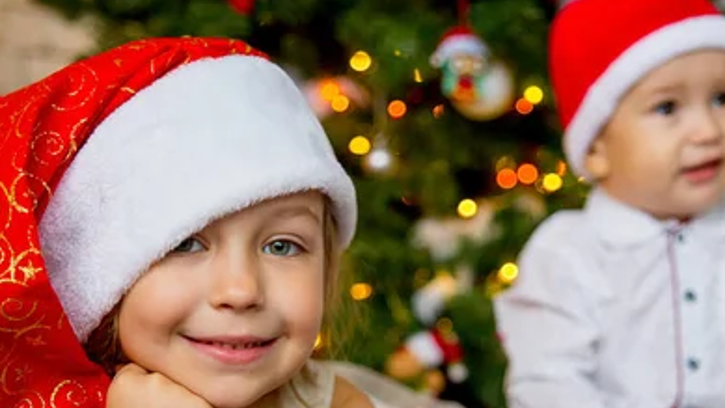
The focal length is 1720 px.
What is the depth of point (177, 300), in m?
1.03
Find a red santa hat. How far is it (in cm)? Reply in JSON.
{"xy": [64, 274], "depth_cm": 104.4}
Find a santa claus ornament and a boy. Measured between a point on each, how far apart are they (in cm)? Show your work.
Santa claus ornament: pixel (472, 75), depth ≈ 161.5 cm
Boy: pixel (666, 274), depth ≈ 137.5 cm
Gap in the image plane ≈ 24.2 cm
Depth gap = 161.5 − 137.5 = 24.0 cm
Straight-line distance = √(gap in the image plane² + depth gap²) = √(24.2² + 24.0²) = 34.1 cm
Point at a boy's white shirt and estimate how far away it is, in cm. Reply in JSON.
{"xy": [664, 325], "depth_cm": 136.7}
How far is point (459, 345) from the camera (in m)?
1.71
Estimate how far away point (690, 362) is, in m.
1.35
